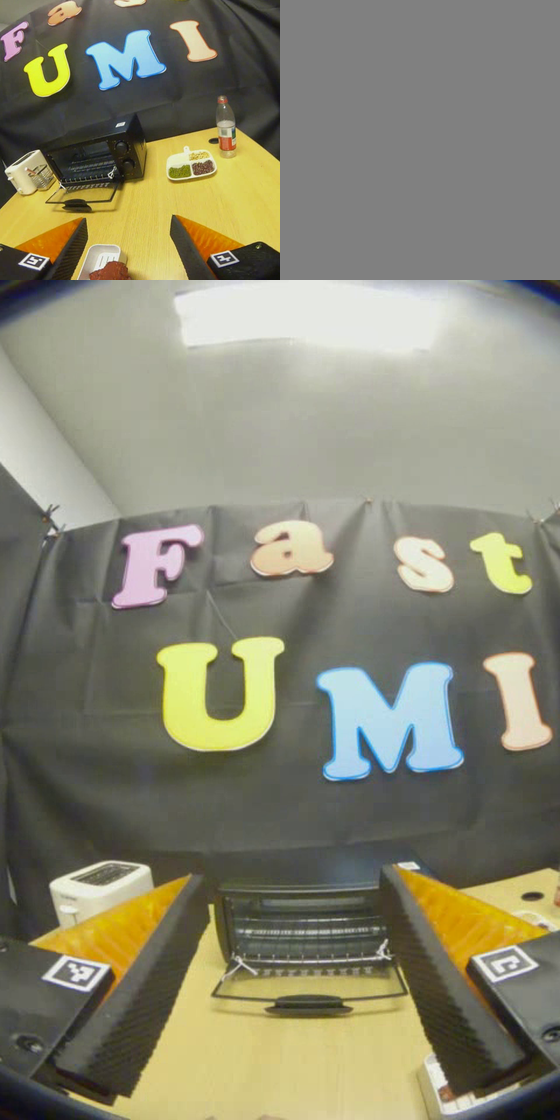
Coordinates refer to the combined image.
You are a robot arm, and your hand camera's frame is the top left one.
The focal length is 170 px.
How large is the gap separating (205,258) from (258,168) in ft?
1.424

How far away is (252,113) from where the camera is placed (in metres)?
0.681

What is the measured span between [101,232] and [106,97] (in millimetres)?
648

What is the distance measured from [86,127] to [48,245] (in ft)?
2.537

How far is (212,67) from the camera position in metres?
0.648

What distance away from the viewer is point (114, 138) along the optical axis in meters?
0.461

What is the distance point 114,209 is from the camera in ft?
1.329

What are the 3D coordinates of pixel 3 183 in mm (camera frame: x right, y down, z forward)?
(-1078, 373, 925)

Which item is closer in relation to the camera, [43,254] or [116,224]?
[43,254]

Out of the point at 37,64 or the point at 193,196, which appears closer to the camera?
the point at 193,196

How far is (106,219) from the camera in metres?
0.373

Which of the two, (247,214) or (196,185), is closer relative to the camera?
(247,214)

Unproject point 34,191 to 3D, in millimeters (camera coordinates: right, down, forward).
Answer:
(-481, 257, 604)

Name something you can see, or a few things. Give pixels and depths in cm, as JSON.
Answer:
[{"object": "white toaster", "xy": [23, 171], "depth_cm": 57.6}, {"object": "white tray", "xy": [94, 265], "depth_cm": 22.2}, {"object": "plastic bottle", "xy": [226, 127], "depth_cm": 42.6}, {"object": "oven", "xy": [99, 158], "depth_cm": 65.2}]

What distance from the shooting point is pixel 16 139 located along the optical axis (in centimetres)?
88.5

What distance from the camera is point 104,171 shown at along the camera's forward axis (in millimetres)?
553

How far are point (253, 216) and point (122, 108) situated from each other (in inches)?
27.55

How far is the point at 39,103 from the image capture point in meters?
0.799
